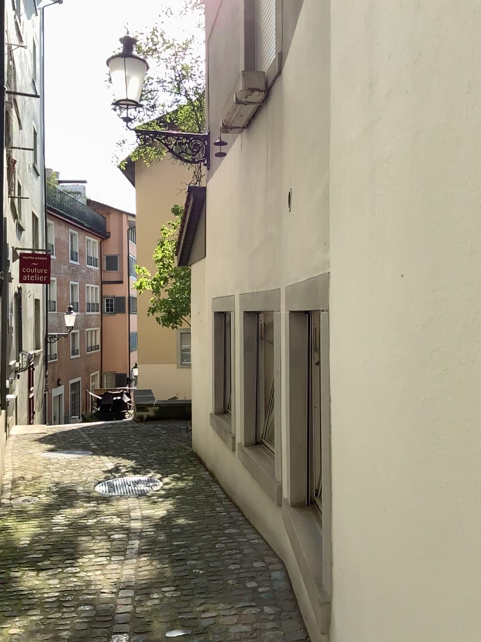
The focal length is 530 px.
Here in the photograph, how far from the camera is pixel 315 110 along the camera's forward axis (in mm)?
2365

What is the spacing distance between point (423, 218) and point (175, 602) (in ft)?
8.73

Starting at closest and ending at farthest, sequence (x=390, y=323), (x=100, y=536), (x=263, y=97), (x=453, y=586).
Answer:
1. (x=453, y=586)
2. (x=390, y=323)
3. (x=263, y=97)
4. (x=100, y=536)

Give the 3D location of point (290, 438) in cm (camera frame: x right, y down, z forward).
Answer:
(30, 74, 331)

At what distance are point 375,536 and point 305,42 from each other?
229 centimetres

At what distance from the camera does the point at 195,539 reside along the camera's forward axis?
3.95 metres

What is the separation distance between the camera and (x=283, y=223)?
333 centimetres

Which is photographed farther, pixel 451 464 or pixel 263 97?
pixel 263 97

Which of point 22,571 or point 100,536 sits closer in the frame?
point 22,571

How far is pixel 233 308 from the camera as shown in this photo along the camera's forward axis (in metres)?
4.91

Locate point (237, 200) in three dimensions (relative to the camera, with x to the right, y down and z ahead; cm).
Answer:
(-3, -105, 472)

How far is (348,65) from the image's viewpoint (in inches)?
71.0

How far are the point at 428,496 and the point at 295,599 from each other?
7.07 feet

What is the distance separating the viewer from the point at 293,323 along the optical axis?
3.29 m

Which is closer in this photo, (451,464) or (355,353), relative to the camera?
(451,464)

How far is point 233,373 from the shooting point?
493cm

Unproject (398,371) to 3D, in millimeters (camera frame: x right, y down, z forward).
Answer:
(393, 130, 1340)

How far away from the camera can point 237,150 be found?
15.6ft

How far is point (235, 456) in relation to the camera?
481 cm

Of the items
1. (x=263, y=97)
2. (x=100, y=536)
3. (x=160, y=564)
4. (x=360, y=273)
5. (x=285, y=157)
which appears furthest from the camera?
(x=100, y=536)

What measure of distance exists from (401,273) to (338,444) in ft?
2.89

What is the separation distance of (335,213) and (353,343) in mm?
514

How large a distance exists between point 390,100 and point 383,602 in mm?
1337
